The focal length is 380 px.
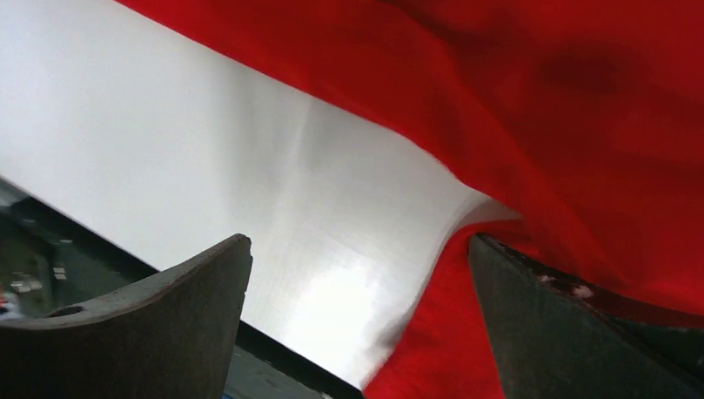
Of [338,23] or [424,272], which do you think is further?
[424,272]

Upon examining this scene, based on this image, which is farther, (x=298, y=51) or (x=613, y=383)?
(x=298, y=51)

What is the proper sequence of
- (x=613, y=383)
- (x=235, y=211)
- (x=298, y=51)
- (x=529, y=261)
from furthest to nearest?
(x=235, y=211)
(x=298, y=51)
(x=529, y=261)
(x=613, y=383)

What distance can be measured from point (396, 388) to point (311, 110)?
15.2cm

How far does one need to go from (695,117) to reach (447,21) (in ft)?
0.255

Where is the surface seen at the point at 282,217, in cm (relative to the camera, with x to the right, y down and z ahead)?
(-3.3, 0.9, 17.9)

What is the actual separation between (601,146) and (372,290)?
0.366 ft

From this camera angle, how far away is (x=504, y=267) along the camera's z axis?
0.113 metres

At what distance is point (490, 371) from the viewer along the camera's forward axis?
171 millimetres

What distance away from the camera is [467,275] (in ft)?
0.508

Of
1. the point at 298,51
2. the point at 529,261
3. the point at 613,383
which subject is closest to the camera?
the point at 613,383

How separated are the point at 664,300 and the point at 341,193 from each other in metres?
0.126

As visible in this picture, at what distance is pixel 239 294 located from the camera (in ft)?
0.448

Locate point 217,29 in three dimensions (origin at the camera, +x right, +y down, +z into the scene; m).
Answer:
(-0.052, -0.066, 0.146)

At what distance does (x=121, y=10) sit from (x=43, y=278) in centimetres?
20.8

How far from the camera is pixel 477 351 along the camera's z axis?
0.169 meters

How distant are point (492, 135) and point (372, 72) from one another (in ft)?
0.155

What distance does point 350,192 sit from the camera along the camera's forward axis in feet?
0.526

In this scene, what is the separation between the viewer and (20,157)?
23.1 centimetres

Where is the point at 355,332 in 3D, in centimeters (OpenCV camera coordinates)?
(0.2, 6.9, 19.6)

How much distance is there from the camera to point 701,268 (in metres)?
0.121

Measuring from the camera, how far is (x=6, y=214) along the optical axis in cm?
25.0

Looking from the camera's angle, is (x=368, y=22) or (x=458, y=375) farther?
(x=458, y=375)
